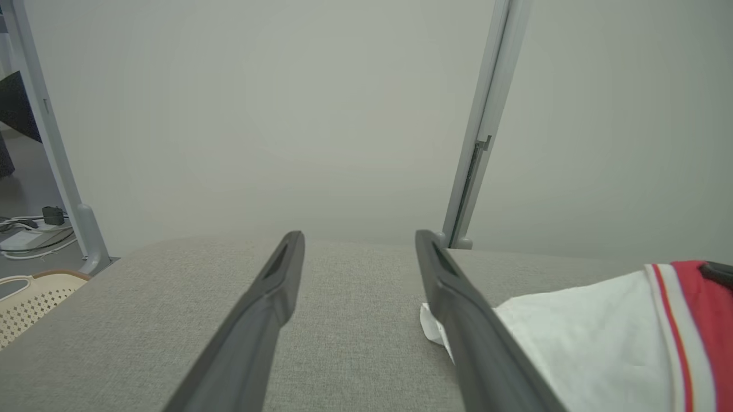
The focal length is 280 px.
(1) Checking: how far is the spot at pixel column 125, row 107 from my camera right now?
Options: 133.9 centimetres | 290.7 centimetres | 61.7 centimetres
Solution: 61.7 centimetres
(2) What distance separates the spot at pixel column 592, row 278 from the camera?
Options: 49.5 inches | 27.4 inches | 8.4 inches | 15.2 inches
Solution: 15.2 inches
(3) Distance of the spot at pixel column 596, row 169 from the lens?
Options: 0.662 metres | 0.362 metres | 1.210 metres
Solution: 0.662 metres
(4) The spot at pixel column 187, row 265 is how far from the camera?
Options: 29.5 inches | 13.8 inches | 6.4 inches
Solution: 13.8 inches
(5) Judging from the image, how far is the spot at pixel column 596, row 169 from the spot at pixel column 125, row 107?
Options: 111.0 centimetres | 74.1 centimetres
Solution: 111.0 centimetres
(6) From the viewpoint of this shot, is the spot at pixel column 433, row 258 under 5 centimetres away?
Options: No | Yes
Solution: No
